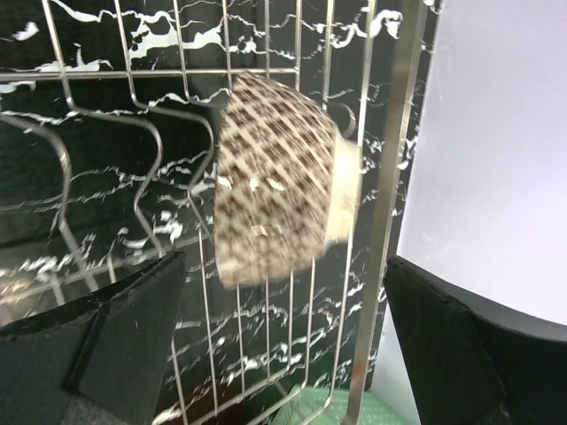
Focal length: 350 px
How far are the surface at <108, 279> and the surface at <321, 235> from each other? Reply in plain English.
Straight-line distance, the surface at <108, 279> to the surface at <321, 235>: 0.167 meters.
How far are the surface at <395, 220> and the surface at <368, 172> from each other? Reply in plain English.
Straight-line distance, the surface at <395, 220> to the surface at <368, 172>: 0.106 meters.
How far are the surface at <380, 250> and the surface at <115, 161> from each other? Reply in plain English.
Straight-line distance, the surface at <380, 250> to the surface at <115, 161>: 0.187 meters.
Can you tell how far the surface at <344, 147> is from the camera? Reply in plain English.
Measured from the camera, the surface at <344, 147> is 0.166 meters away.
